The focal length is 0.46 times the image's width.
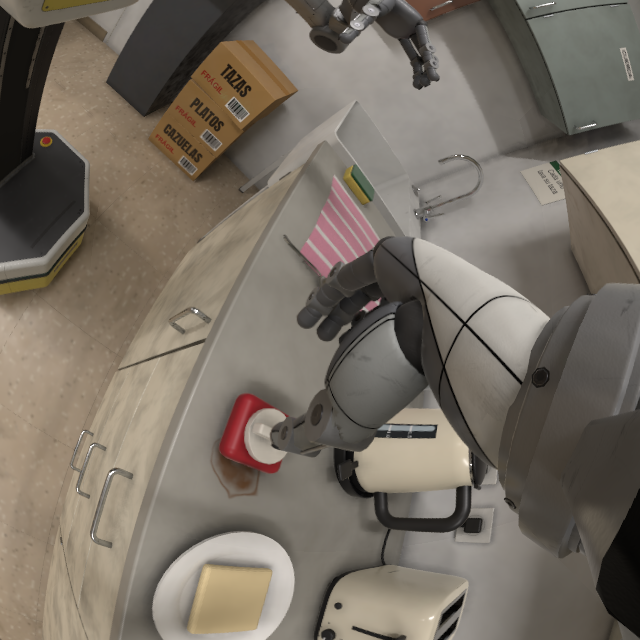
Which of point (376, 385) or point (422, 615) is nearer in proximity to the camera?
point (376, 385)

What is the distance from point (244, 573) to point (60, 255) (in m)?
0.989

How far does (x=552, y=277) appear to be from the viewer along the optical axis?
0.693 meters

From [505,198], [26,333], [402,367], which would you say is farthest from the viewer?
[505,198]

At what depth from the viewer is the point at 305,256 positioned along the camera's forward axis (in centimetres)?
49.0

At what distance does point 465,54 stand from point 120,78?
1.686 metres

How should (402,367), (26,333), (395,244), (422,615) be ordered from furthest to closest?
(26,333), (422,615), (395,244), (402,367)

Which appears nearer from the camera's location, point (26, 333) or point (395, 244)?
point (395, 244)

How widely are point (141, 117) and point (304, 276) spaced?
1.505 m

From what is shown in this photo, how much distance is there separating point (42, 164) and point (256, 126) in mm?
1132

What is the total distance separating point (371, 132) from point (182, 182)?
38.25 inches

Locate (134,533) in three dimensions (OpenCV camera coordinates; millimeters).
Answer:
(-192, 220, 205)

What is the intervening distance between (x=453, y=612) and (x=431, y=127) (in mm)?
1744

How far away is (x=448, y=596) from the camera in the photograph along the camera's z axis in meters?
0.276

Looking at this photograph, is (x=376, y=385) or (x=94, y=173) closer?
(x=376, y=385)

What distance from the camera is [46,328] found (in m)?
0.718

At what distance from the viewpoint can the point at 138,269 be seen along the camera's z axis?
1.055 metres

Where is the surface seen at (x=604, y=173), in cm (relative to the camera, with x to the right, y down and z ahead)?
(64.4, -33.2, 38.3)

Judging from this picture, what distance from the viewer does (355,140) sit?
4.067ft

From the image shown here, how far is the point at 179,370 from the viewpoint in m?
0.410

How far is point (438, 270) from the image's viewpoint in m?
0.086

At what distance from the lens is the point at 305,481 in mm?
381

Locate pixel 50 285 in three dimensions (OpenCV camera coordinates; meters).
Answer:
(-0.976, -0.125, 0.748)
